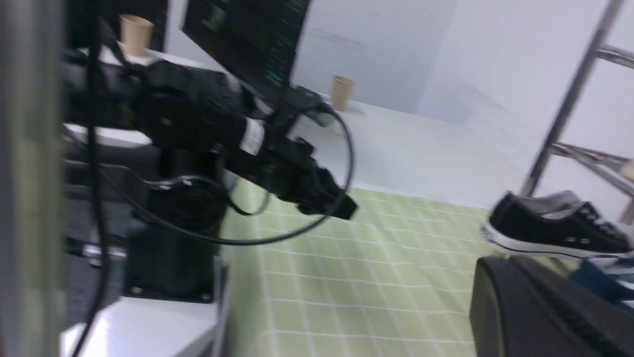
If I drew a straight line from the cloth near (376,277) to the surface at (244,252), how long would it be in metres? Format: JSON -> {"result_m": 0.184}
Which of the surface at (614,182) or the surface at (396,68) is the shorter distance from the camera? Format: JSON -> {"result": "surface at (614,182)"}
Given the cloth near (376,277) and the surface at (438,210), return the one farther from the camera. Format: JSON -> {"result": "surface at (438,210)"}
